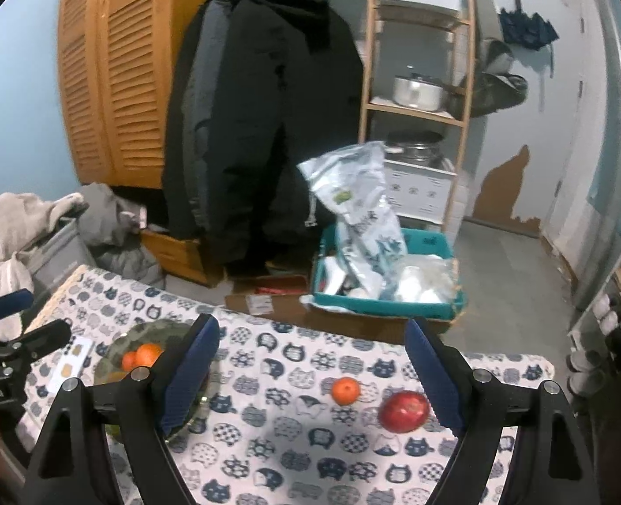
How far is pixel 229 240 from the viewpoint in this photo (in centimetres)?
68.1

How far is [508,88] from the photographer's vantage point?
49.9 cm

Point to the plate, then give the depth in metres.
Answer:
(116,355), 0.394 metres

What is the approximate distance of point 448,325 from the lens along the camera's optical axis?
0.585 metres

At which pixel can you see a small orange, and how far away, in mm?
[346,390], 359 mm

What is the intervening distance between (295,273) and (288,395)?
0.601 meters

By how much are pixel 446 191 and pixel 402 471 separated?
0.687 metres

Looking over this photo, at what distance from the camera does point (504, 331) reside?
876 mm

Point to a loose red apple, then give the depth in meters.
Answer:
(404,411), 0.315 meters

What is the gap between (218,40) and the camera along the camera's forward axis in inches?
18.88

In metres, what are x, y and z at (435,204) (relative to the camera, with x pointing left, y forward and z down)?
(-0.363, 0.727, -0.140)

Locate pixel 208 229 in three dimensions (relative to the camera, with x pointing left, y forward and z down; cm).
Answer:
(27.0, 68.4, -6.1)

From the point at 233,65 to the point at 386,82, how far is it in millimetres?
603

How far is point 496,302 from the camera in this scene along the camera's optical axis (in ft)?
3.300

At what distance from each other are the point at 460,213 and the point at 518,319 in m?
0.552

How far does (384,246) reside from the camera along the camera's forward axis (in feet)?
2.095

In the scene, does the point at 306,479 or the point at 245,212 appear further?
the point at 245,212

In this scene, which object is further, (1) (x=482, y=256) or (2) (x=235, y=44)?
(1) (x=482, y=256)

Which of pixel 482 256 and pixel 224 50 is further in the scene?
pixel 482 256

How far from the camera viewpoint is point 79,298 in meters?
0.490
